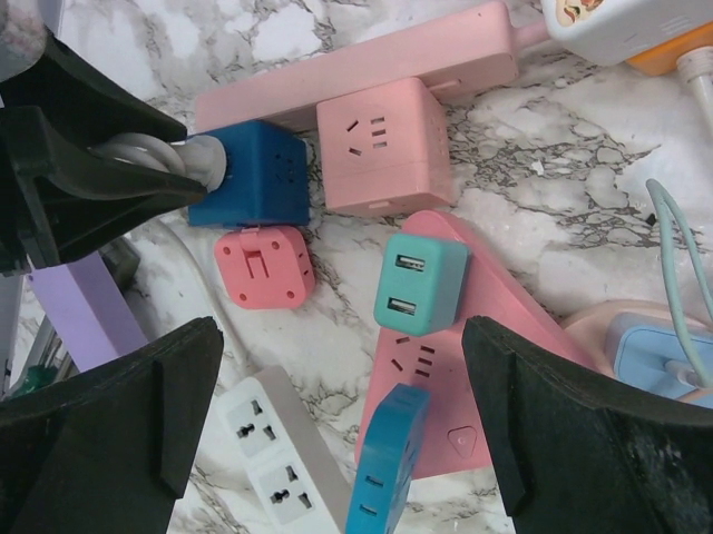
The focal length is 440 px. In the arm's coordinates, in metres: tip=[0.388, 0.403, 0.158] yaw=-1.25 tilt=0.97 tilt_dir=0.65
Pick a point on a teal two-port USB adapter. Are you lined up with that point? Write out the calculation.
Teal two-port USB adapter: pixel (418, 283)
Going straight down, the gripper lands at: (383, 317)
Gap right in the image ≈ 0.016 m
Gap up in the image ≈ 0.015 m
Image right, in the arm's axes = (cos(yaw), sin(yaw)) = (cos(-1.25), sin(-1.25)) = (0.315, -0.949)
Image up, in the arm's axes = (-sin(yaw), cos(yaw)) = (0.949, 0.315)
Move = gap right · image right + gap up · image up = 0.016 · (0.315, -0.949) + 0.015 · (0.949, 0.315) = (0.019, -0.010) m
Target = tip + move = (0.388, 0.403) + (0.019, -0.010) = (0.407, 0.393) m
Distance to move = √(0.019² + (-0.010)²) = 0.021 m
Lined up (within 0.02 m)? 0.021 ≥ 0.02, so no
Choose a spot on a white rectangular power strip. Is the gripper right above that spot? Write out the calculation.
White rectangular power strip: pixel (279, 457)
Going straight down, the gripper lands at: (383, 317)
Gap right in the image ≈ -0.106 m
Gap up in the image ≈ -0.104 m
Image right, in the arm's axes = (cos(yaw), sin(yaw)) = (cos(-1.25), sin(-1.25)) = (0.315, -0.949)
Image up, in the arm's axes = (-sin(yaw), cos(yaw)) = (0.949, 0.315)
Move = gap right · image right + gap up · image up = -0.106 · (0.315, -0.949) + (-0.104) · (0.949, 0.315) = (-0.132, 0.068) m
Target = tip + move = (0.388, 0.403) + (-0.132, 0.068) = (0.256, 0.471) m
Distance to move = √((-0.132)² + 0.068²) = 0.148 m
Lined up (within 0.02 m)? 0.148 ≥ 0.02, so no
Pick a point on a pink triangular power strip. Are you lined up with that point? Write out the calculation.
Pink triangular power strip: pixel (495, 272)
Going straight down, the gripper lands at: (383, 317)
Gap right in the image ≈ 0.040 m
Gap up in the image ≈ 0.018 m
Image right, in the arm's axes = (cos(yaw), sin(yaw)) = (cos(-1.25), sin(-1.25)) = (0.315, -0.949)
Image up, in the arm's axes = (-sin(yaw), cos(yaw)) = (0.949, 0.315)
Move = gap right · image right + gap up · image up = 0.040 · (0.315, -0.949) + 0.018 · (0.949, 0.315) = (0.030, -0.032) m
Target = tip + move = (0.388, 0.403) + (0.030, -0.032) = (0.418, 0.371) m
Distance to move = √(0.030² + (-0.032)²) = 0.044 m
Lined up (within 0.02 m)? 0.044 ≥ 0.02, so no
